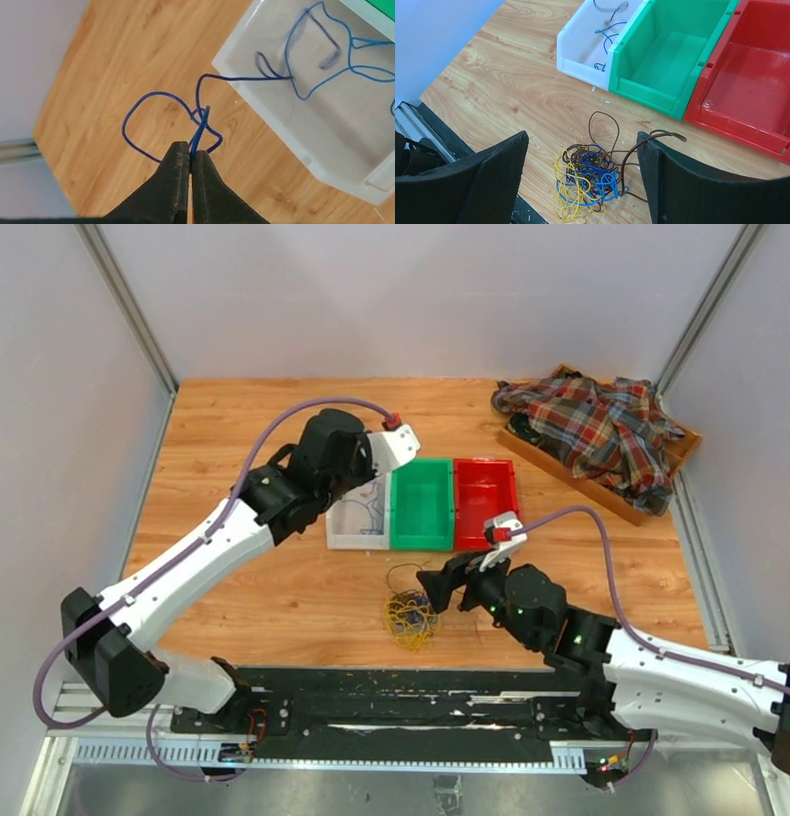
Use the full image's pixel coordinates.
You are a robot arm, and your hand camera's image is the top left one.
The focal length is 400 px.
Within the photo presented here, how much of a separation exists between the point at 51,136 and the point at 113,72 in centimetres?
20.9

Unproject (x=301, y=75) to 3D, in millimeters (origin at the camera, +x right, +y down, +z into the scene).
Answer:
(102, -36, 389)

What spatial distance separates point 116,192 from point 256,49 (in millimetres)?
334

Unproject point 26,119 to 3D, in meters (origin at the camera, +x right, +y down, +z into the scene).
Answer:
(-0.312, 0.014, 0.716)

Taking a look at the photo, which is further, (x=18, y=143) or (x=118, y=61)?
(x=18, y=143)

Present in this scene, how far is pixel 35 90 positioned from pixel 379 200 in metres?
0.569

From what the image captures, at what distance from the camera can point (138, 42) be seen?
0.543 meters

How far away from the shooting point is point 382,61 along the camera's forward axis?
1.115ft

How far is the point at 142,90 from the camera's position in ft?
1.781

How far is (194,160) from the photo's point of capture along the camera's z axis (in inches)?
4.95

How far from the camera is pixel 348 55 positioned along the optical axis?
0.359 m

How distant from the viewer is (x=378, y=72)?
0.343 m

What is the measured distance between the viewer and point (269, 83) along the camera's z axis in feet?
1.231

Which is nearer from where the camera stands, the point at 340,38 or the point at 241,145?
the point at 340,38

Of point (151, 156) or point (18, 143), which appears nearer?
point (151, 156)

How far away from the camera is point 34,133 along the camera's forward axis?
2.436 feet

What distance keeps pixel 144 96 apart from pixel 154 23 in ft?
0.325
